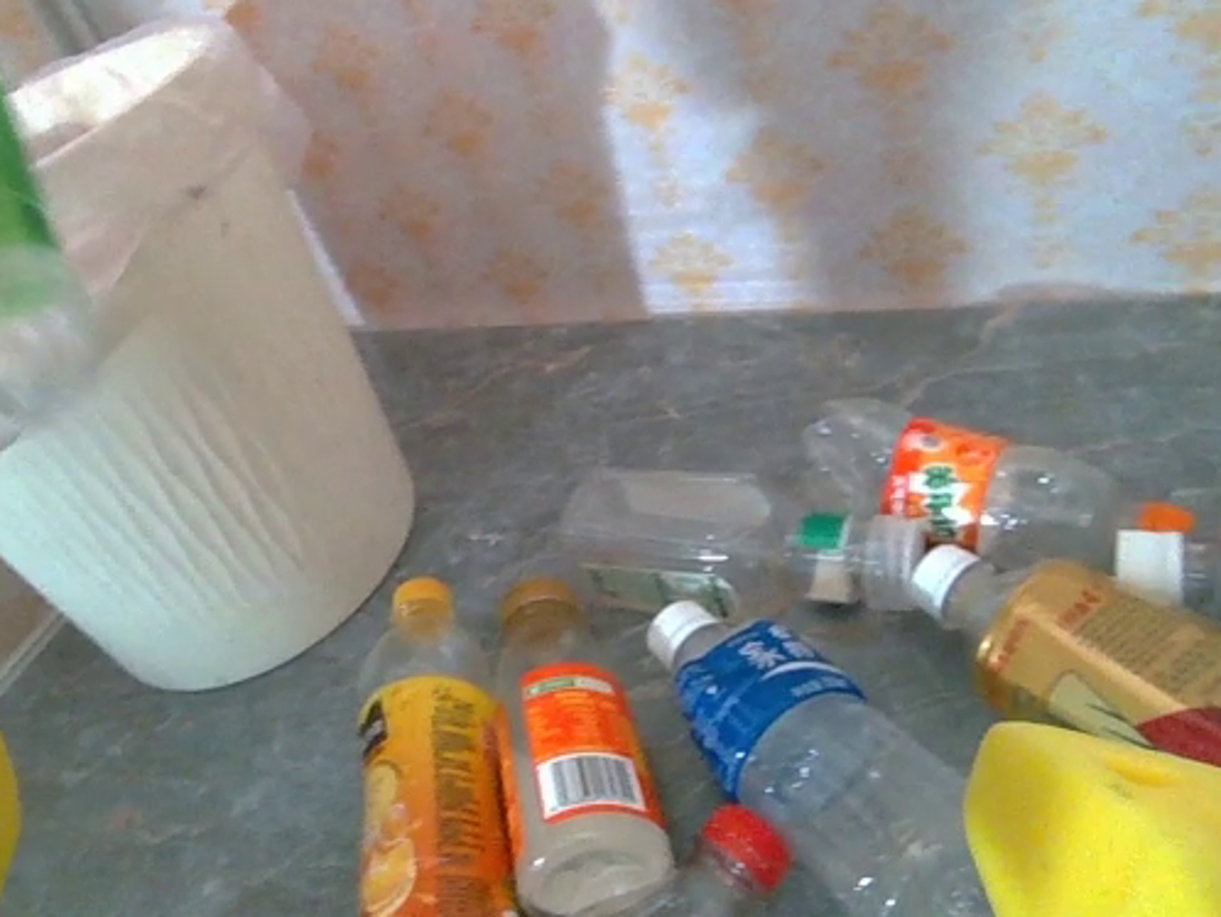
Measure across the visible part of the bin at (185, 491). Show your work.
Actual span ≈ 38.1 cm
Opposite edges: (36, 78), (239, 680)
Span in pixels = sqrt((239 - 36)^2 + (680 - 78)^2) = 635 px
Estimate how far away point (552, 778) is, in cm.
35.3
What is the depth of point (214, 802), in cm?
48.5
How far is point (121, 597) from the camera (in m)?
0.505
